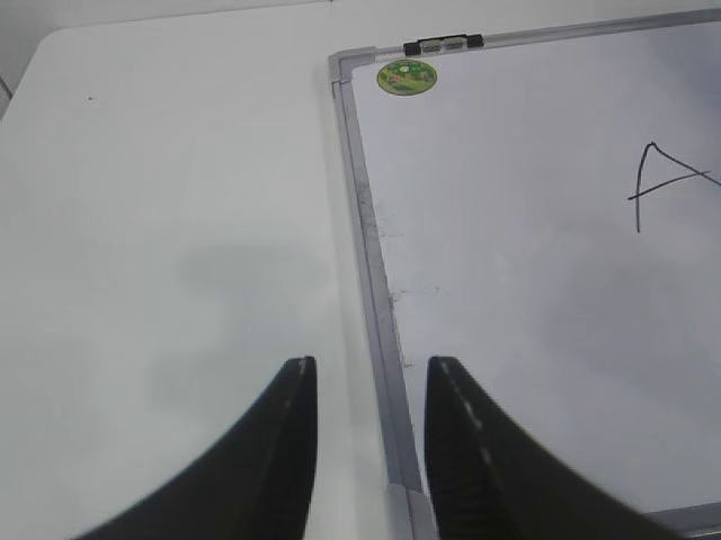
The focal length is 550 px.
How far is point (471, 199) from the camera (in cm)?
41.4
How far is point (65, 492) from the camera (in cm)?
29.9
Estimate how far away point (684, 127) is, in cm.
44.9
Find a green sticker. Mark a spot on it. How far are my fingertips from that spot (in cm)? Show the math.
Where the fingertips would meet: pixel (373, 414), depth ~ 12.0 cm
Green sticker: pixel (407, 77), depth ~ 51.4 cm
Ahead = object depth - fingertip depth = 51.4 - 12.0 = 39.4 cm
Right of the fingertips ~ 4.0 cm
Down from the fingertips ~ -19.7 cm
Total distance = sqrt(ahead**2 + right**2 + down**2) = sqrt(39.4**2 + 4.0**2 + (-19.7)**2) = 44.2 cm
